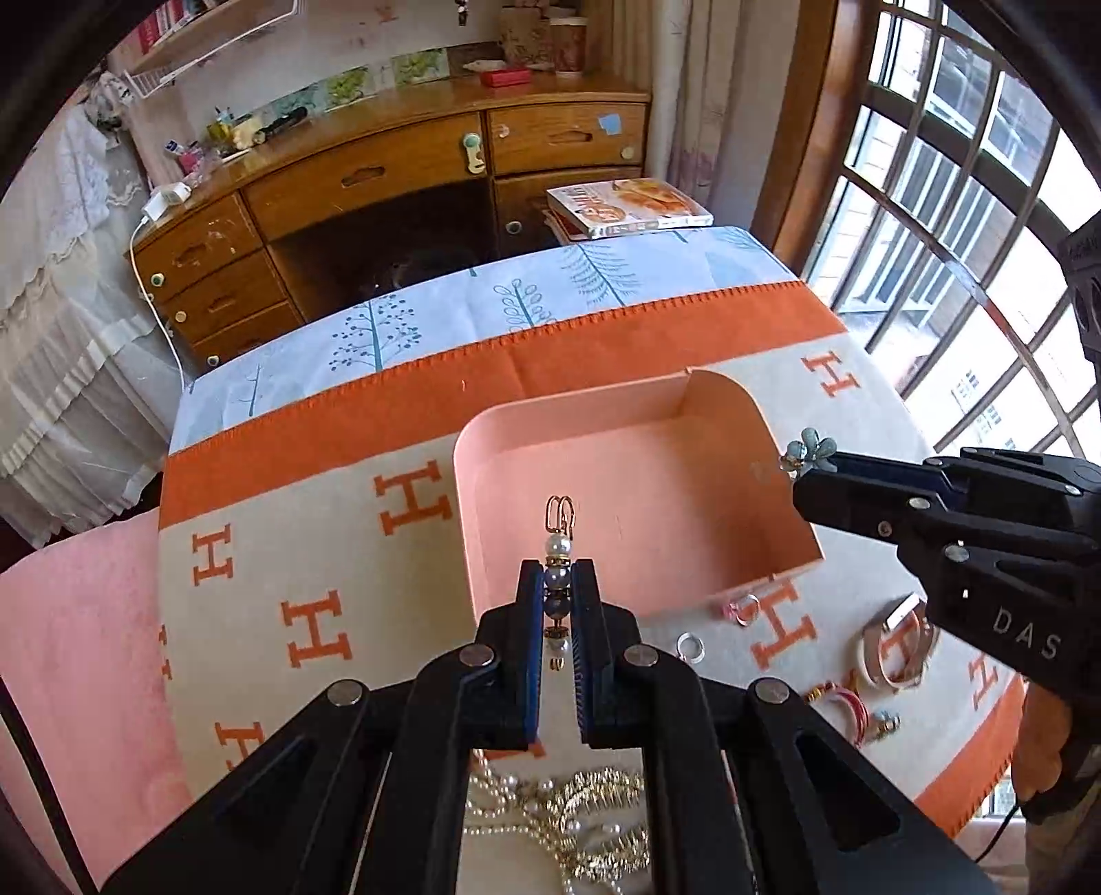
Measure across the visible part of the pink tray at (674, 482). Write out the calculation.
Actual size ≈ 13.1 cm
Edge pixels: (612, 386), (652, 612)
Size in the image = √((652 - 612)² + (612 - 386)²) = 230 px
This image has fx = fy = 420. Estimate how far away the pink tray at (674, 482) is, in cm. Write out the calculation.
Depth = focal length × actual size / size in the image = 420 × 13.1 / 230 = 23.9 cm
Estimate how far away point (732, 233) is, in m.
0.403
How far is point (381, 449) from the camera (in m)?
0.276
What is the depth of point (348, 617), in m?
0.223
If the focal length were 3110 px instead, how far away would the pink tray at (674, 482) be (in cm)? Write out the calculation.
Depth = focal length × actual size / size in the image = 3110 × 13.1 / 230 = 177.1 cm
